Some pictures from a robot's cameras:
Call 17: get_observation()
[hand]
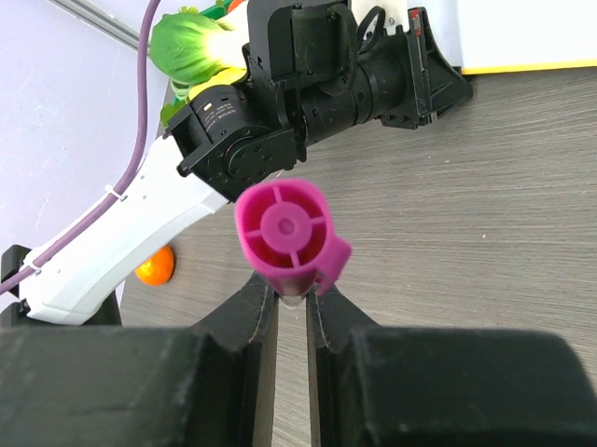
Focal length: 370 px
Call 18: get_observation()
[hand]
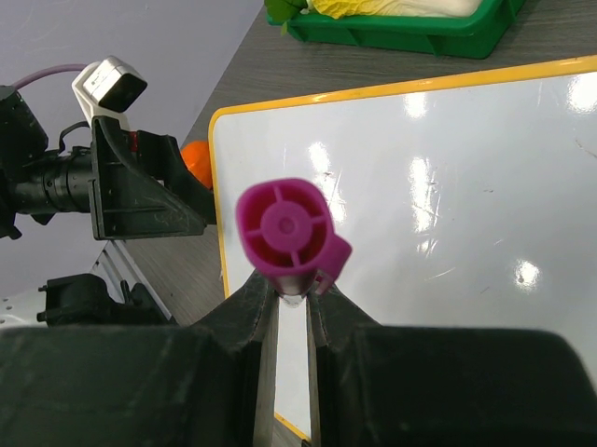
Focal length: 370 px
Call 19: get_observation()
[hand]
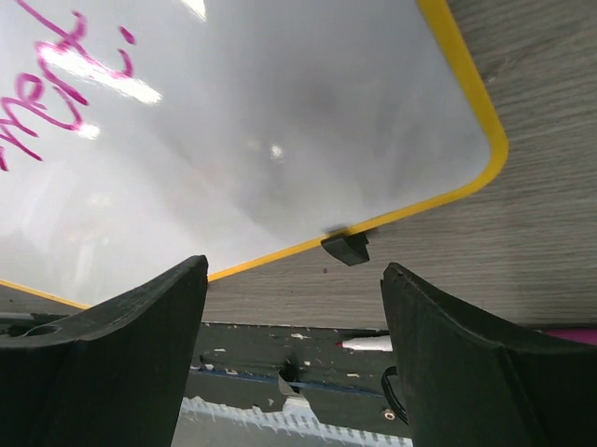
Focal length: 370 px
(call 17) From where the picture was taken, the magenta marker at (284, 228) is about 7.4 cm away.
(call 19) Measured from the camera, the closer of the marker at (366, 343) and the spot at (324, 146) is the spot at (324, 146).
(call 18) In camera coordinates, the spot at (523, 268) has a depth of 15.7 cm.
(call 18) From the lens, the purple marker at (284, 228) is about 7.0 cm away.
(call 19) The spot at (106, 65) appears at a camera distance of 11.2 cm.
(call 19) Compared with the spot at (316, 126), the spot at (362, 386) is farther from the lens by 14.2 cm.
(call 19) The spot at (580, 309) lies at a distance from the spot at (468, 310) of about 14.1 cm.
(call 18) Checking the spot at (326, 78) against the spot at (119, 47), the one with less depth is the spot at (326, 78).
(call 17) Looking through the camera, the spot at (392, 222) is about 42.2 cm away.
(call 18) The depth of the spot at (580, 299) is 14.5 cm.
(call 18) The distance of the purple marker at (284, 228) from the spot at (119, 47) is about 75.0 cm.
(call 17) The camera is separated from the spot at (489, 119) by 37.5 cm.
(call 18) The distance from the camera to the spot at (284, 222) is 7.0 cm.
